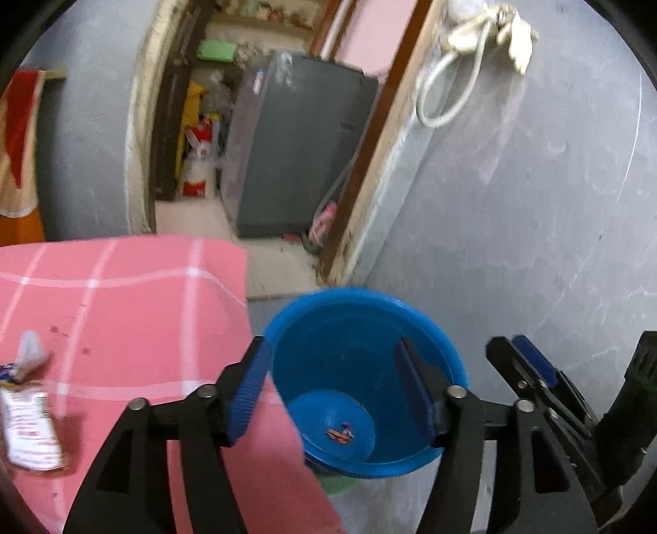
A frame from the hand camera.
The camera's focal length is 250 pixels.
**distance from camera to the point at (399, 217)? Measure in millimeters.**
roughly 856 millimeters

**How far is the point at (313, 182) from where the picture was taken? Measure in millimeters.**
roughly 1074 millimeters

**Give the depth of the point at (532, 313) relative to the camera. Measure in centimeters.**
roughly 45.8 centimeters

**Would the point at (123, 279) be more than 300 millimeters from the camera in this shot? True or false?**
false

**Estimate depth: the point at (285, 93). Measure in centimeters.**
roughly 74.0 centimeters

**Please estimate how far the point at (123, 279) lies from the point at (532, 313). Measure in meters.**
roughly 0.736 meters

